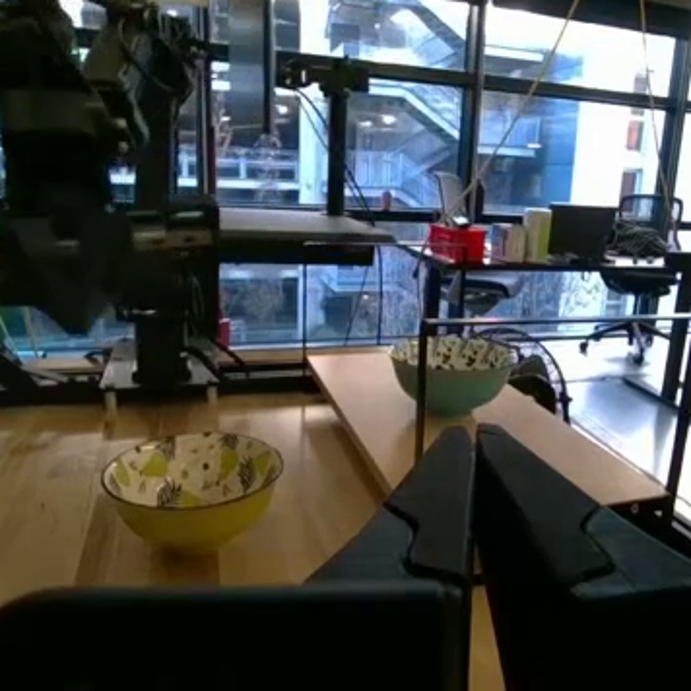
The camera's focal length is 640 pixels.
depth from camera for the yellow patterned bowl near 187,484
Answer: 480 millimetres, roughly.
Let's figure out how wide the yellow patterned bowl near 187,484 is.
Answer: Around 111 millimetres, I'd say.
